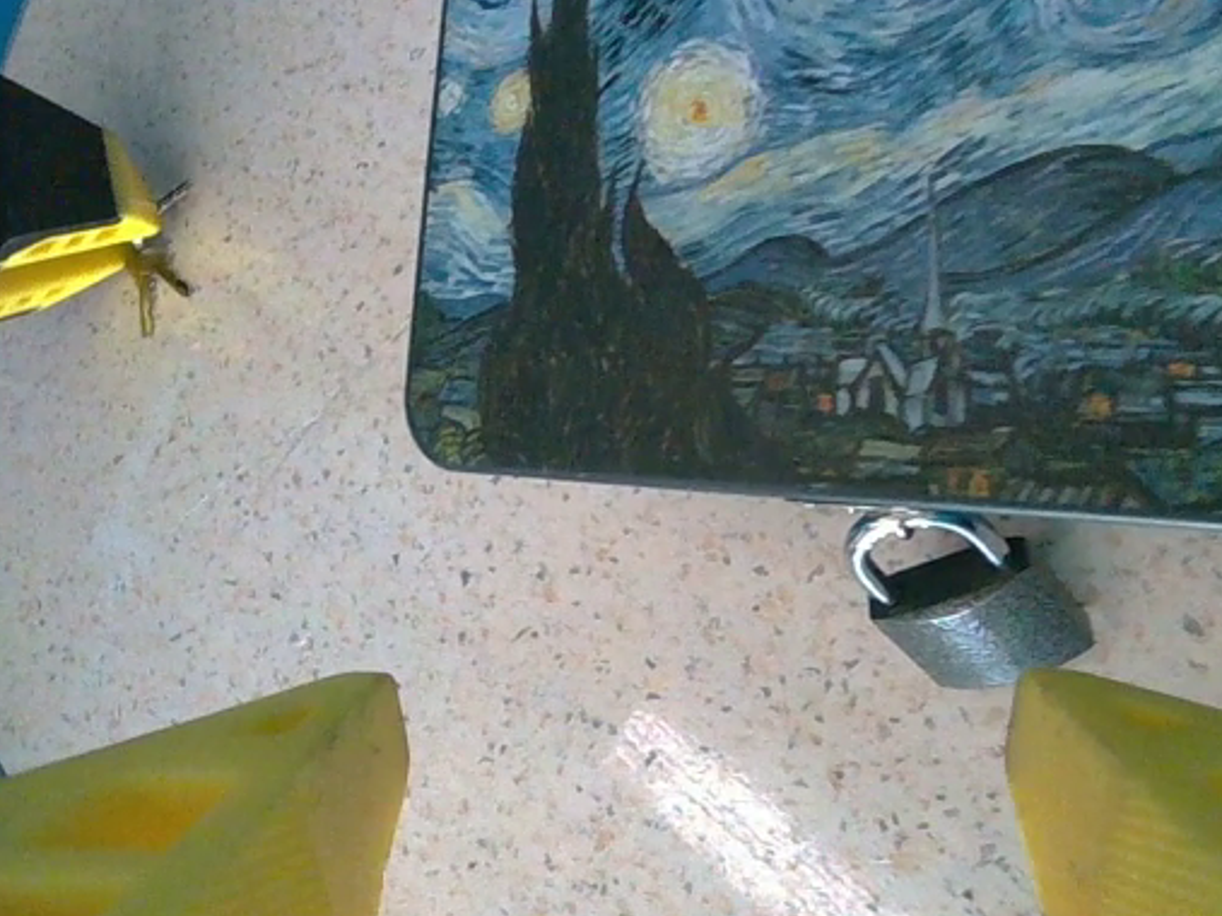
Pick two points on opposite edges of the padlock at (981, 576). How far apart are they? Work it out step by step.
Real span ≈ 3.1 cm
Opposite edges: (905, 649), (1022, 538)
Apparent span = √((1022 - 905)² + (649 - 538)²) = 161 px
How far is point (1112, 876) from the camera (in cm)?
7.2
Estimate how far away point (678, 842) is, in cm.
21.8
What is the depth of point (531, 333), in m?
0.16
